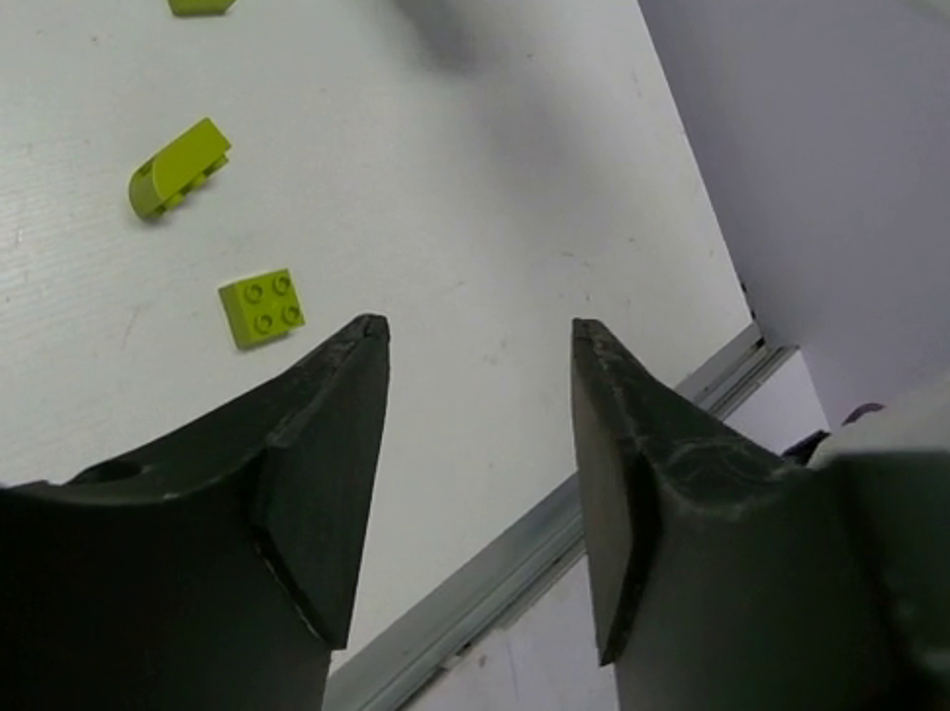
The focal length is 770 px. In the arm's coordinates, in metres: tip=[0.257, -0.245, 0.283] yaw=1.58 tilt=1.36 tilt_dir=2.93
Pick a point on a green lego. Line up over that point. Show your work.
Green lego: at (259, 304)
Where the gripper would land: (54, 450)
Error right in the image ~ 0.075 m
Error up in the image ~ 0.077 m
Image right, in the arm's axes = (cos(yaw), sin(yaw)) = (cos(1.58), sin(1.58)) = (-0.009, 1.000)
Image up, in the arm's axes = (-sin(yaw), cos(yaw)) = (-1.000, -0.009)
Move = error right * image right + error up * image up = 0.075 * (-0.009, 1.000) + 0.077 * (-1.000, -0.009) = (-0.078, 0.074) m
Target = tip + move = (0.257, -0.245) + (-0.078, 0.074) = (0.179, -0.171) m
Length of the move = sqrt((-0.078)**2 + 0.074**2) = 0.108 m
Lined up before the move (within 0.02 m)? 0.108 >= 0.02, so no
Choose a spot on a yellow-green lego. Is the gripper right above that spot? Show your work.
Yellow-green lego: at (194, 153)
Where the gripper would land: (54, 450)
Error right in the image ~ 0.024 m
Error up in the image ~ 0.138 m
Image right, in the arm's axes = (cos(yaw), sin(yaw)) = (cos(1.58), sin(1.58)) = (-0.009, 1.000)
Image up, in the arm's axes = (-sin(yaw), cos(yaw)) = (-1.000, -0.009)
Move = error right * image right + error up * image up = 0.024 * (-0.009, 1.000) + 0.138 * (-1.000, -0.009) = (-0.138, 0.023) m
Target = tip + move = (0.257, -0.245) + (-0.138, 0.023) = (0.119, -0.222) m
Length of the move = sqrt((-0.138)**2 + 0.023**2) = 0.140 m
Lined up (within 0.02 m)? 0.140 >= 0.02, so no
